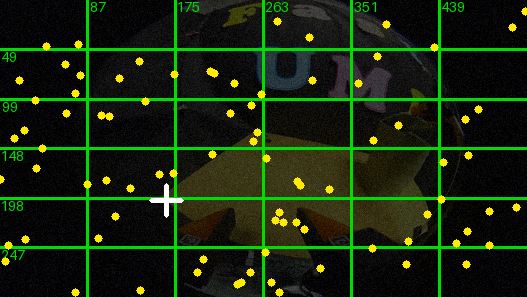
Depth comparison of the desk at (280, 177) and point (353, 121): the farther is point (353, 121).
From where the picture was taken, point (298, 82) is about 58.4 cm away.
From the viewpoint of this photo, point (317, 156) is 64.8 cm away.
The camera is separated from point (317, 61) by 48.3 cm.
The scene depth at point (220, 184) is 43.1 cm.
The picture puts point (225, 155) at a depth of 61.3 cm.
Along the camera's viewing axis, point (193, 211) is 30.9 cm out.
